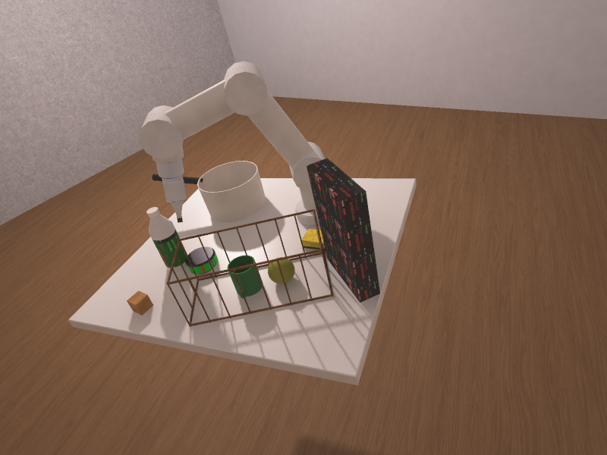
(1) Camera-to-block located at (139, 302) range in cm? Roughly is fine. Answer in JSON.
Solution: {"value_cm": 106}
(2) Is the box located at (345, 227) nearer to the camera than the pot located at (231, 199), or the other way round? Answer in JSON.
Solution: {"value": "box"}
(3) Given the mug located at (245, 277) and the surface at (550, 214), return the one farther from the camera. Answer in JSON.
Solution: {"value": "surface at (550, 214)"}
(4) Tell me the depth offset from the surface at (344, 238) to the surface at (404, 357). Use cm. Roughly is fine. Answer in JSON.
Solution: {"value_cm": 80}
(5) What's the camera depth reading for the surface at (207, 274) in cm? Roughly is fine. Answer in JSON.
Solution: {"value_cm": 92}
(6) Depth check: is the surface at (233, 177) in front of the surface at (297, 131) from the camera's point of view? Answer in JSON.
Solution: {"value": false}
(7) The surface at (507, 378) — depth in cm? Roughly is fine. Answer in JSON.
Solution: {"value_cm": 152}
